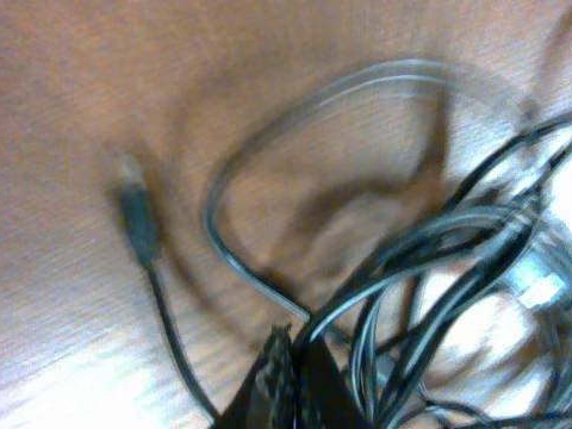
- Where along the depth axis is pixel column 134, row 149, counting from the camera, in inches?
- About 4.0 inches.
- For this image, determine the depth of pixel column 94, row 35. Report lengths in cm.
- About 9.5 centimeters.
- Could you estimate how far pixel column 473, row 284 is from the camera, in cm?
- About 11.9 centimeters.
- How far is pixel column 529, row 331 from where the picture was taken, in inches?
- About 5.4 inches.
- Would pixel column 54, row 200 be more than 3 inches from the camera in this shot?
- Yes.
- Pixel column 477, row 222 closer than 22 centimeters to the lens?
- Yes.
